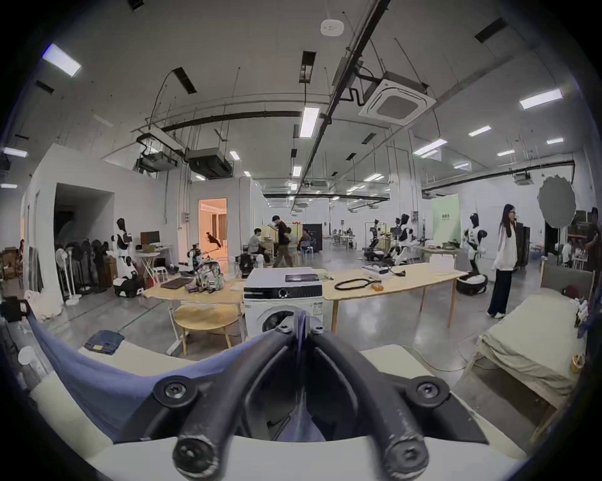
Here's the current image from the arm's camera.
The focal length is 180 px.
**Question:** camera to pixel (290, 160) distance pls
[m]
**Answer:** The depth is 8.614 meters.

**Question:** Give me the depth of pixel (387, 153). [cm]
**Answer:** The camera is 630.9 centimeters from pixel (387, 153).

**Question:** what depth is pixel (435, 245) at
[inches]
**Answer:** I'd say 151.3 inches.

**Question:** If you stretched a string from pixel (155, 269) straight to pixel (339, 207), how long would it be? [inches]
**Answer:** Approximately 289.5 inches.

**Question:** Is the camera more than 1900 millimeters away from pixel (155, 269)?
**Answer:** yes

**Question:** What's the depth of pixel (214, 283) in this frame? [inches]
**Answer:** Depth: 54.4 inches.

